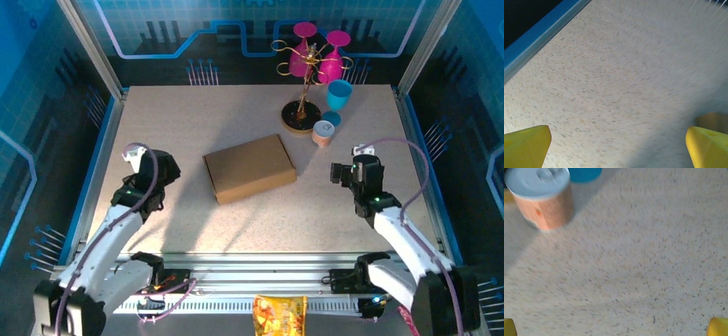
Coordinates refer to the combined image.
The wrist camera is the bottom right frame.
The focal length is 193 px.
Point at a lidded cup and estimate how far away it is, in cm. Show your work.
Pixel: (541, 192)
Edges: (517, 205), (569, 177)
Size in pixels = sqrt((569 - 517)**2 + (205 - 177)**2) = 59 px
Real size ~ 7.1 cm
Depth = focal length * real size / size in pixels = 193 * 7.1 / 59 = 23.2 cm
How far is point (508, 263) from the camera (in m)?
0.240
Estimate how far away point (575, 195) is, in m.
0.302
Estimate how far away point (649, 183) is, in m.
0.324
